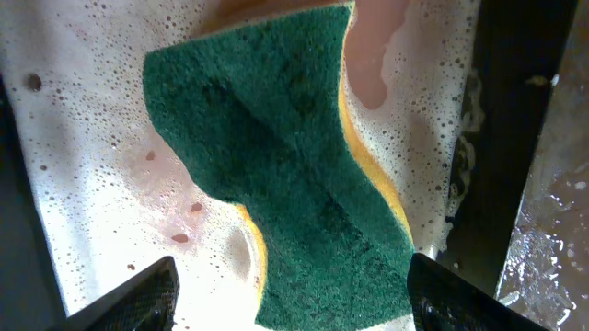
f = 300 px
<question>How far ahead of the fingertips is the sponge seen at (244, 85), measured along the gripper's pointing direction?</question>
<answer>2 centimetres</answer>
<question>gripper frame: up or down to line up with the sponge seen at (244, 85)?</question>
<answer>up</answer>
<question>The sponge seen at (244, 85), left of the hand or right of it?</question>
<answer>left</answer>
